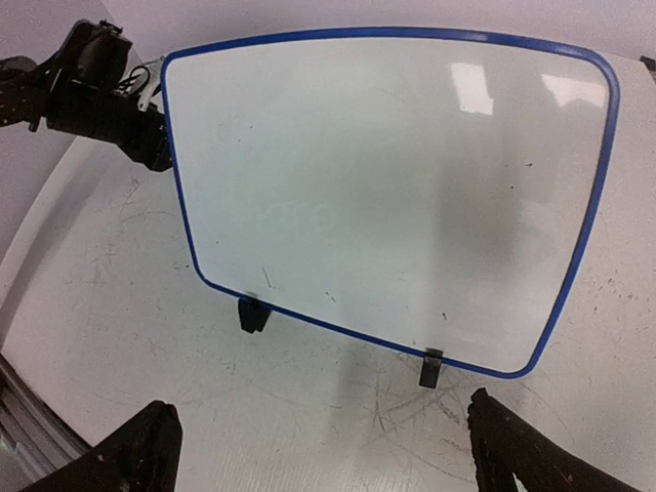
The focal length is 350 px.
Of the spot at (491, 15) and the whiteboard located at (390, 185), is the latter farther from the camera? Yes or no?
no

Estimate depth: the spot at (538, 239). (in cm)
16.7 cm

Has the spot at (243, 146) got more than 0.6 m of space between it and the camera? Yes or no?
no

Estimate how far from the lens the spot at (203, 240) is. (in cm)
29.9 cm

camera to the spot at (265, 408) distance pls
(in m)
0.279 m

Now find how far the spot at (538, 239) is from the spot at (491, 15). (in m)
0.495 m

